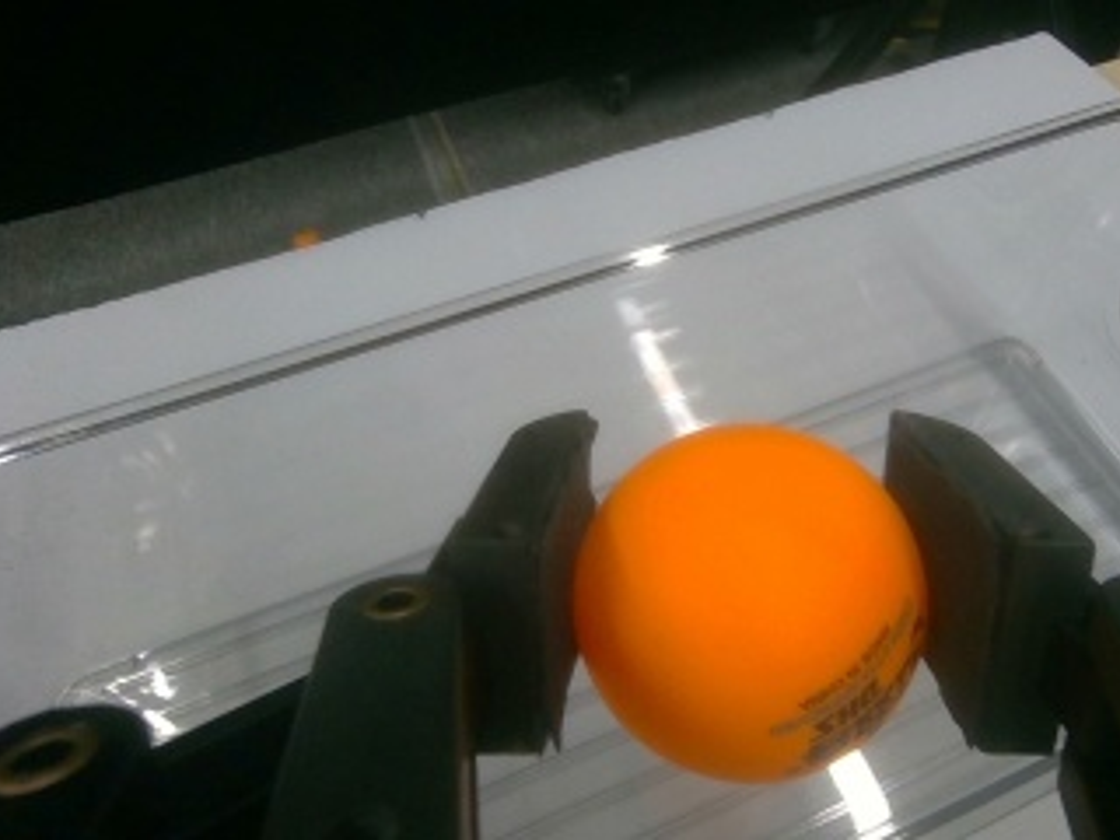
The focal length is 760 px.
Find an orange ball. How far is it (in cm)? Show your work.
Location: (743, 596)
Edges: (575, 603), (925, 603)
Size in the image = 925 - 575 = 350 px
Real size: about 3.7 cm
Depth = focal length * real size / size in the image = 760 * 3.7 / 350 = 8.0 cm
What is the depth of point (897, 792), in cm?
15.3
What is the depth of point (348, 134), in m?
1.26
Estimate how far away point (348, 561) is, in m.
0.18
